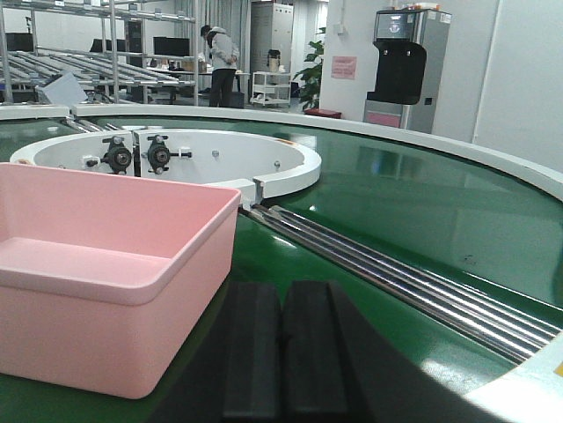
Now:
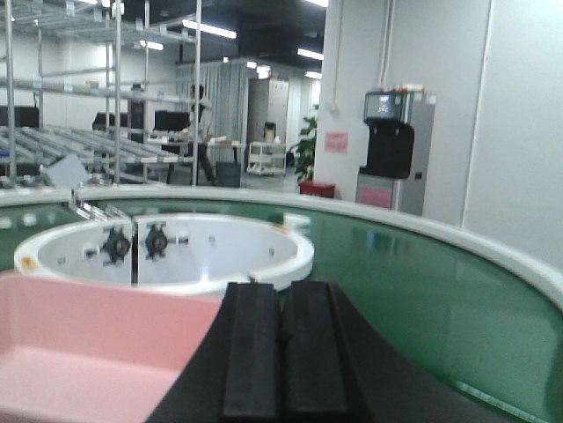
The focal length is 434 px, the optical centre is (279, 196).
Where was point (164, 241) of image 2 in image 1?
[167, 154]
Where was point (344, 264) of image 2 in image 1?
[350, 174]
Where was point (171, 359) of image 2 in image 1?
[172, 246]
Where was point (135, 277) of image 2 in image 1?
hidden
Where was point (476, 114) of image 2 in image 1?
[492, 33]
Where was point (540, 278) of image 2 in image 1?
[552, 185]
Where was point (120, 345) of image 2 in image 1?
[121, 234]
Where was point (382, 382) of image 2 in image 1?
on the gripper
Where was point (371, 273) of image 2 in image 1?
[377, 182]
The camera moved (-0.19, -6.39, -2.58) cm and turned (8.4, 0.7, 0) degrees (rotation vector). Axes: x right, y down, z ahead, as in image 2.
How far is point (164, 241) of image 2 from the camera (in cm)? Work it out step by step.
Same point in image 1: (167, 154)
Lens distortion: small
With the camera's turn undone = (167, 154) rotated by (-8.4, -0.7, 0) degrees = (162, 218)
Parallax in y = 218 - 241 = -23 px
Pixels from centre = 218 - 196 = 22 px
Depth = (focal length * move down - pixels from centre * move ahead) / parallax = (434 * (-6.39) - 22 * (-2.58)) / (-23) = (-2773.26 - (-56.76)) / (-23) = -2716.5 / (-23) = 118.1 cm
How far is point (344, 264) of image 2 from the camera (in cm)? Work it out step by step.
Same point in image 1: (350, 174)
Lens distortion: small
With the camera's turn undone = (350, 174) rotated by (-8.4, -0.7, 0) degrees = (345, 238)
Parallax in y = 238 - 264 = -26 px
Pixels from centre = 238 - 196 = 42 px
Depth = (focal length * move down - pixels from centre * move ahead) / parallax = (434 * (-6.39) - 42 * (-2.58)) / (-26) = (-2773.26 - (-108.36)) / (-26) = -2664.9 / (-26) = 102.5 cm
